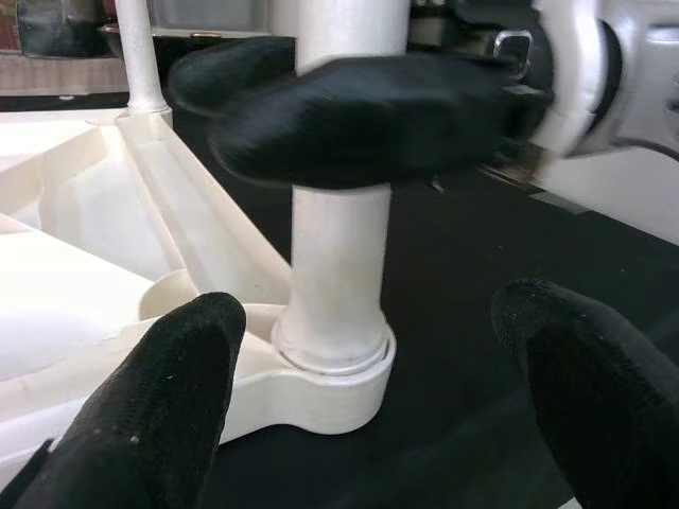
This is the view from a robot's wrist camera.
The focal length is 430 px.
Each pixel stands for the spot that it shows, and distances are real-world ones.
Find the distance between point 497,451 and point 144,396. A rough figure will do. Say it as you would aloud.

Two hundred five millimetres.

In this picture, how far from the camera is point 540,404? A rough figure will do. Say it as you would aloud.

Eighty-two millimetres.

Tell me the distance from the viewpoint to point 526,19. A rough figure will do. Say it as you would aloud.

One hundred thirty millimetres.

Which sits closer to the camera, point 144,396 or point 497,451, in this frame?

Point 144,396.

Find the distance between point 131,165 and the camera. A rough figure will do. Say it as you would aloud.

Four hundred forty-seven millimetres.

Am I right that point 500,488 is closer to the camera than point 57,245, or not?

Yes.

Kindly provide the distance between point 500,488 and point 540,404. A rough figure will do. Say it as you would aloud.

One hundred fifty millimetres.

